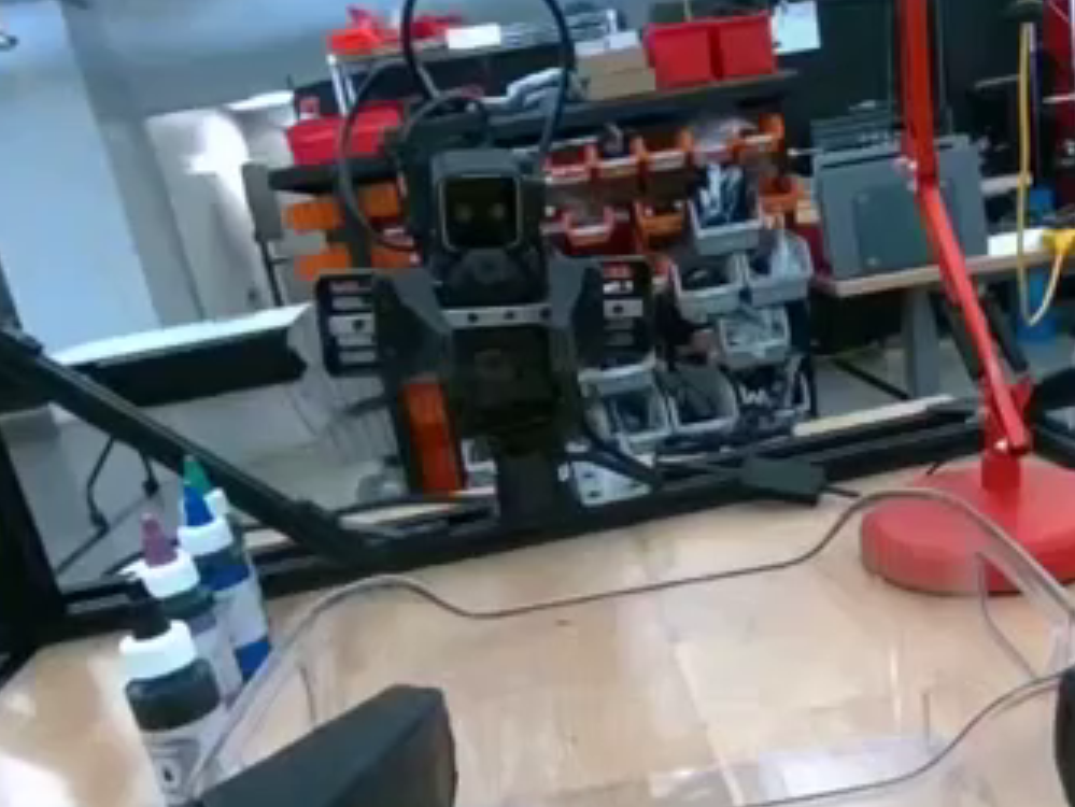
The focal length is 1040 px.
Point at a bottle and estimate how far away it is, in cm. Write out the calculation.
Position in the image: (172, 576)
Endpoints: (142, 537), (241, 677)
Apparent span = √((241 - 142)² + (677 - 537)²) = 171 px
True span ≈ 8.9 cm
Distance from the camera = focal length · true span / apparent span = 1040 · 8.9 / 171 = 54.1 cm
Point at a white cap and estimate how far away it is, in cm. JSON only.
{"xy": [156, 656], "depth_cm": 43.1}
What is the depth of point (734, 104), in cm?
231.6
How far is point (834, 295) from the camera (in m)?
2.437
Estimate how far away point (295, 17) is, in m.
4.195
